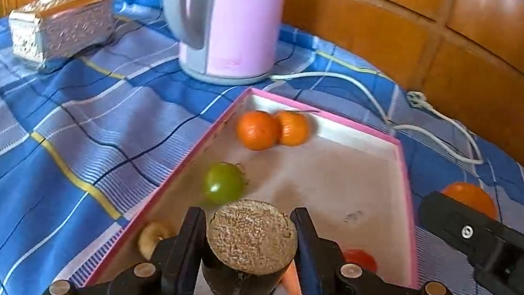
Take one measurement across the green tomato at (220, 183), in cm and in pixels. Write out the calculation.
True size: about 3.4 cm
Edges: (201, 188), (245, 177)
Size in pixels = sqrt((245 - 201)^2 + (188 - 177)^2) = 45 px
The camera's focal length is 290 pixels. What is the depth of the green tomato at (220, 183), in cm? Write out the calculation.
Distance from the camera = focal length * true size / size in pixels = 290 * 3.4 / 45 = 21.9 cm
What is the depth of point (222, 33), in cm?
34.2
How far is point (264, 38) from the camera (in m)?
0.371
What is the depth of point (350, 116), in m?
0.356
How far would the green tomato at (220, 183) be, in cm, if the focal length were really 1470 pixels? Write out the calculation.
Distance from the camera = focal length * true size / size in pixels = 1470 * 3.4 / 45 = 111.1 cm
